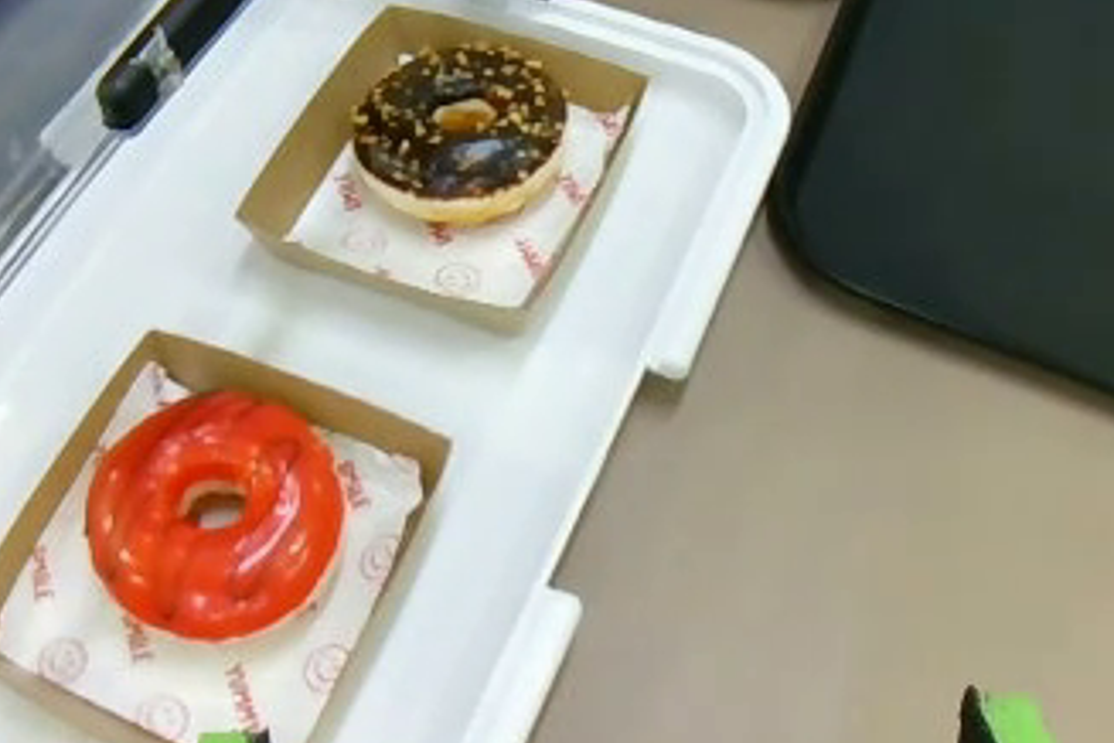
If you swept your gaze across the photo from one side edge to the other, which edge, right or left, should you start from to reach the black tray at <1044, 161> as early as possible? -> Right
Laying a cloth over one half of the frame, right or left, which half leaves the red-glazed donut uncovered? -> Right
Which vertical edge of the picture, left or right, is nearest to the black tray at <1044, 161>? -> Right
